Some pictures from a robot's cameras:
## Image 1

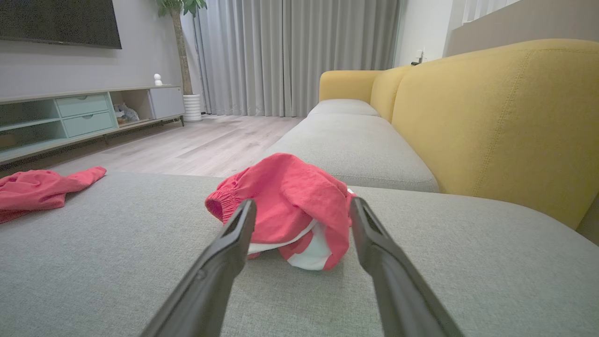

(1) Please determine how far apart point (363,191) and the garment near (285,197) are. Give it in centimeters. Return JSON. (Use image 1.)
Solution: {"value_cm": 25.7}
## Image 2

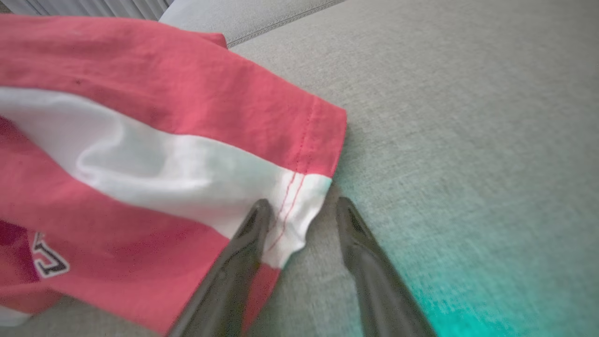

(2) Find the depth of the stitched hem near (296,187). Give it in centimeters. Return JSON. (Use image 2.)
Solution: {"value_cm": 10.7}
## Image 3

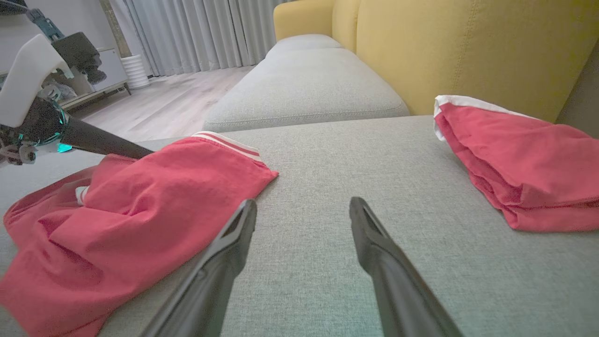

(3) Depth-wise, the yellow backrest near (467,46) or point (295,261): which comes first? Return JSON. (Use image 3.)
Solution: {"value": "point (295,261)"}
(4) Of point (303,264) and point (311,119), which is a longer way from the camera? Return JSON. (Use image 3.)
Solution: {"value": "point (311,119)"}
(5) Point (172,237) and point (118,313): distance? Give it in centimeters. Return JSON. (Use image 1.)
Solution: {"value_cm": 10.5}
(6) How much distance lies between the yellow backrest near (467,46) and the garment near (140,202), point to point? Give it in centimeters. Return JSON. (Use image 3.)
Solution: {"value_cm": 61.2}
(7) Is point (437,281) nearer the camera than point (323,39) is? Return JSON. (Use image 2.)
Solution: {"value": true}
